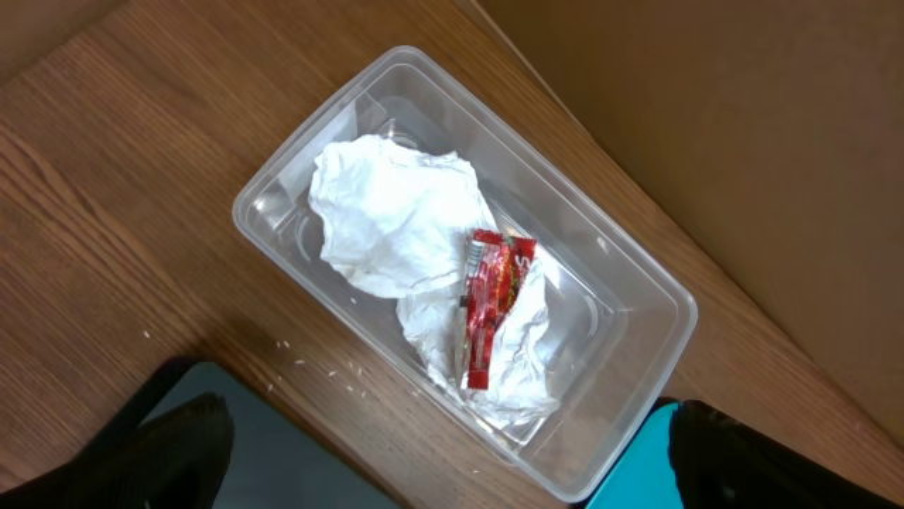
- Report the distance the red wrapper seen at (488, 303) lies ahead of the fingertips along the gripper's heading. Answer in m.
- Still 0.260 m.
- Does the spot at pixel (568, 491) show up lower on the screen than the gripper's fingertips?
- Yes.
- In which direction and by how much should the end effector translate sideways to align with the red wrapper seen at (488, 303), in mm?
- 29 mm to the right.
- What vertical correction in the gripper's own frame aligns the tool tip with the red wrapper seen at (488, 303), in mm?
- Move the gripper 135 mm down.
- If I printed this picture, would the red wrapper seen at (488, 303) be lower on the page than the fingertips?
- No.
